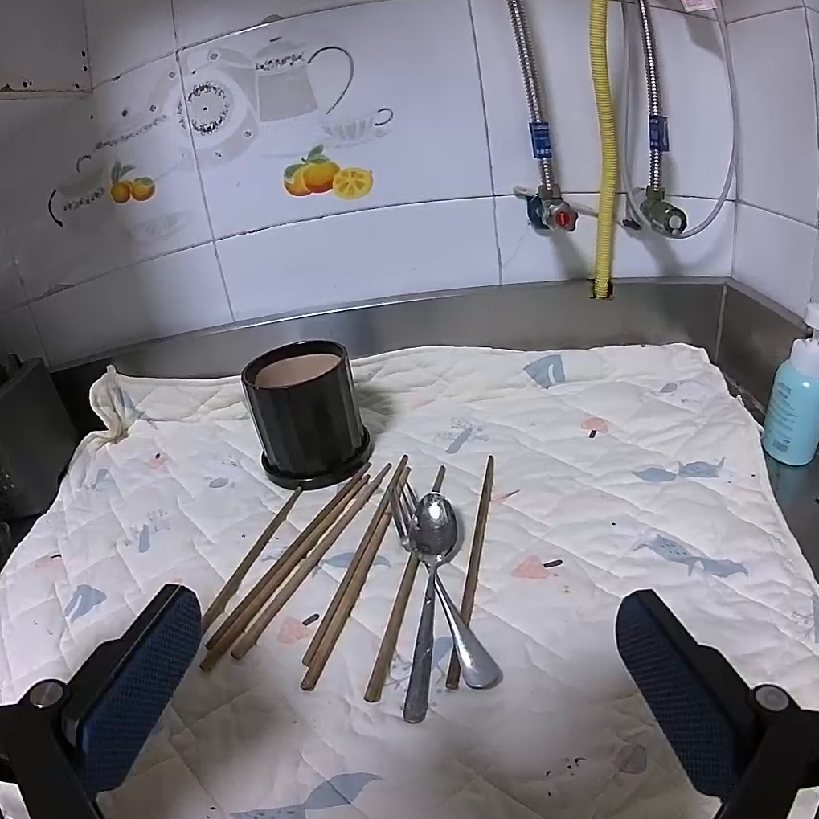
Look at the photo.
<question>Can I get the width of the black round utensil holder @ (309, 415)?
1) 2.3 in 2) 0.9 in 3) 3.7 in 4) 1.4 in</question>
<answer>3</answer>
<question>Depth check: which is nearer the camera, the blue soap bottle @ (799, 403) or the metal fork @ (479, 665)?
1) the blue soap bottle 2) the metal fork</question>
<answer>2</answer>
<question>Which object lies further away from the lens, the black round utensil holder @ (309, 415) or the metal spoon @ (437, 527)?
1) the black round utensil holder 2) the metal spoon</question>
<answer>1</answer>
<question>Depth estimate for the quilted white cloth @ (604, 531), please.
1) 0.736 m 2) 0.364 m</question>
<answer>2</answer>
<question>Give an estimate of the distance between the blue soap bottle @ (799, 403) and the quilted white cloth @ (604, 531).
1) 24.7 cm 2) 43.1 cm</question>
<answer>1</answer>
